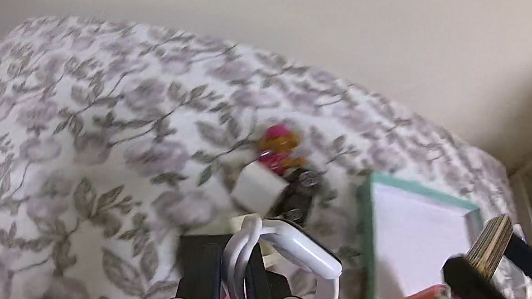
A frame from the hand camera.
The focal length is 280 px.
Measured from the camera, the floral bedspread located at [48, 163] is 288 mm away.
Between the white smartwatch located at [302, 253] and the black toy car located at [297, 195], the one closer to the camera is the white smartwatch.
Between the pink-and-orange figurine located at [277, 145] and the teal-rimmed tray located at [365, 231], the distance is 139 mm.
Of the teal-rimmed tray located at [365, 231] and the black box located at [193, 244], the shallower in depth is the black box.
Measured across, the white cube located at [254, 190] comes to 44 mm.
